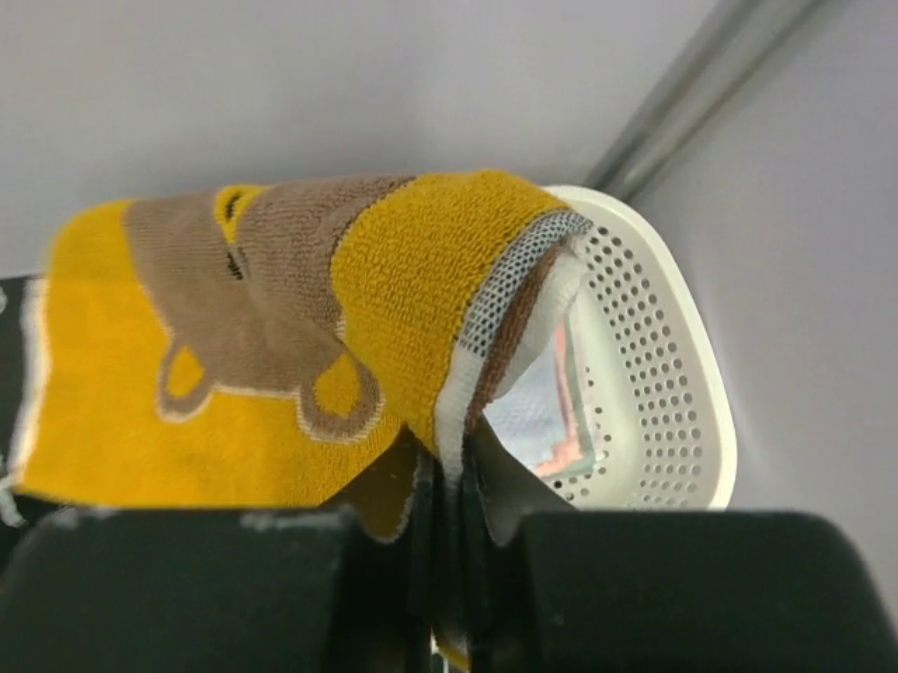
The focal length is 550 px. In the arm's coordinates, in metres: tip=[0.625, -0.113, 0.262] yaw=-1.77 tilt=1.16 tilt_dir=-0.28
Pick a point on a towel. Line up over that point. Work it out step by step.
Towel: pixel (239, 342)
Where the gripper would land: (448, 414)
Error right in the image ≈ -0.067 m
Error up in the image ≈ 0.031 m
Image right, in the arm's axes = (cos(yaw), sin(yaw)) = (cos(-1.77), sin(-1.77)) = (-0.198, -0.980)
Image up, in the arm's axes = (-sin(yaw), cos(yaw)) = (0.980, -0.198)
Move = error right · image right + error up · image up = -0.067 · (-0.198, -0.980) + 0.031 · (0.980, -0.198) = (0.044, 0.060) m
New position = tip + move = (0.625, -0.113) + (0.044, 0.060) = (0.669, -0.053) m
Distance to move = √(0.044² + 0.060²) = 0.074 m
Lined up before moving (within 0.02 m)? 0.074 ≥ 0.02, so no
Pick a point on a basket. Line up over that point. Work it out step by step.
Basket: pixel (655, 433)
Where the gripper would land: (448, 414)
Error right in the image ≈ 0.182 m
Error up in the image ≈ 0.022 m (measured parallel to the ground, though from here the point appears below the landing spot)
Image right, in the arm's axes = (cos(yaw), sin(yaw)) = (cos(-1.77), sin(-1.77)) = (-0.198, -0.980)
Image up, in the arm's axes = (-sin(yaw), cos(yaw)) = (0.980, -0.198)
Move = error right · image right + error up · image up = 0.182 · (-0.198, -0.980) + 0.022 · (0.980, -0.198) = (-0.014, -0.183) m
New position = tip + move = (0.625, -0.113) + (-0.014, -0.183) = (0.611, -0.296) m
Distance to move = √((-0.014)² + (-0.183)²) = 0.184 m
Lined up before moving (within 0.02 m)? 0.184 ≥ 0.02, so no
